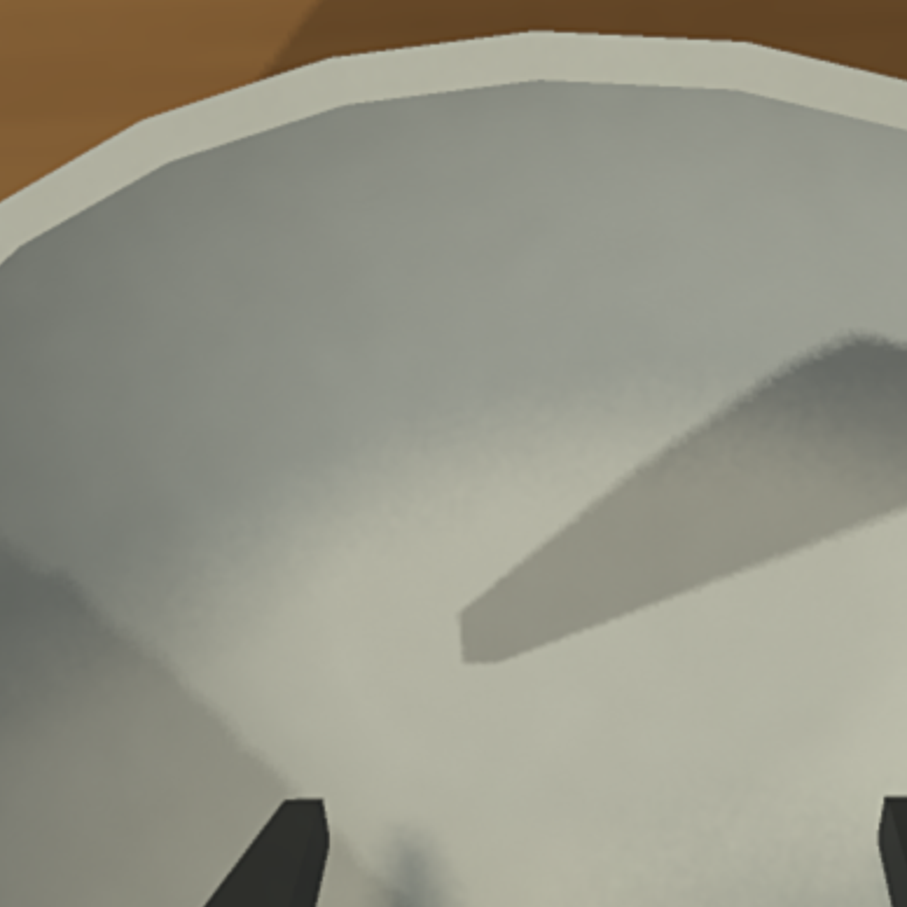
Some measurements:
Prompt: How far is it from the fingertips to the bowl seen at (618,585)?
[1] 2.6cm
[2] 5.5cm
Response: 1

Prompt: Where is point (473,718) left-right relative to the gripper fingers, and how far?
Response: 1.7cm to the left.

Prompt: In this image, how far are the gripper's fingertips from point (882,594)?
[1] 8.6cm
[2] 4.1cm
Response: 2

Prompt: gap between jaw tips and point (265,64)?
[1] 15.6cm
[2] 4.6cm
[3] 28.7cm
[4] 8.5cm
Response: 4

Prompt: How much does the wrist need to advance for the fingertips to be even with point (473,718)?
[1] 0.9cm
[2] 1.9cm
Response: 2

